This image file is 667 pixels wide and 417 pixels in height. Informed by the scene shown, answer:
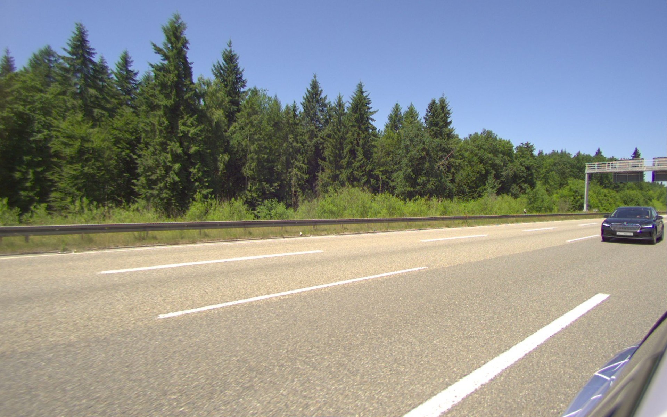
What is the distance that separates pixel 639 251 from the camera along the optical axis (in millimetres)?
12361

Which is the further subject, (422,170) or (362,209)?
(422,170)

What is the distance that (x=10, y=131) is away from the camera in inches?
1559

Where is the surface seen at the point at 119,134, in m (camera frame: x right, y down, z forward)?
(-31.01, -10.02, 51.03)

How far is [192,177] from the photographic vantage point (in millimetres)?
43367

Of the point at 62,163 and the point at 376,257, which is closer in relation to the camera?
the point at 376,257

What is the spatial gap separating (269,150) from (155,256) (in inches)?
1881

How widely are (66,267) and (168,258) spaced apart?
2234 mm

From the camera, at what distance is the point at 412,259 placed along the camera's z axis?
32.4 feet

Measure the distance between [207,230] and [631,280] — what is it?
13.7 metres

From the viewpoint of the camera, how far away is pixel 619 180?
182 feet

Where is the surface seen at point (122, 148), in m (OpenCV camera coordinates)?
(-30.03, -7.86, 50.08)

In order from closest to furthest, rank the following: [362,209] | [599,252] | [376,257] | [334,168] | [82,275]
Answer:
[82,275] → [376,257] → [599,252] → [362,209] → [334,168]

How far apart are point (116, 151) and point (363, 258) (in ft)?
167

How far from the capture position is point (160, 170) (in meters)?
41.6

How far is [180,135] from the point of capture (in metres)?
42.0

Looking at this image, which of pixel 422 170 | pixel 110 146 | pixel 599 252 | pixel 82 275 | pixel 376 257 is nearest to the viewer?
pixel 82 275

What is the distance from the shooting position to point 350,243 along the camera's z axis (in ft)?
45.8

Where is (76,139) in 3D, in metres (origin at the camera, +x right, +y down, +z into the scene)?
(-28.67, -7.09, 39.20)

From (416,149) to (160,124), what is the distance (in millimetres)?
44883

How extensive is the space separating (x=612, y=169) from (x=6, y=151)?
83410mm

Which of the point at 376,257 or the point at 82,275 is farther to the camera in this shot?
the point at 376,257

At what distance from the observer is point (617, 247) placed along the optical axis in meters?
13.6
